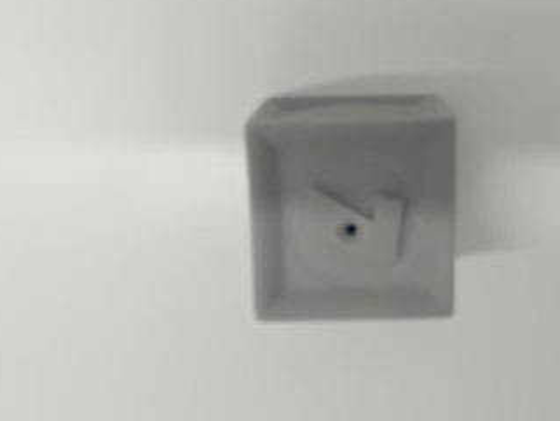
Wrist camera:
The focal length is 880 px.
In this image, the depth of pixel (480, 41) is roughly 10.5 in.
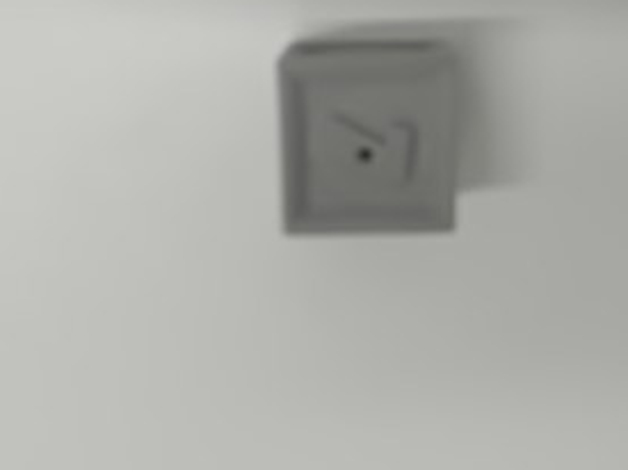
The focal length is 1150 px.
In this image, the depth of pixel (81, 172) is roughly 16.3 in.
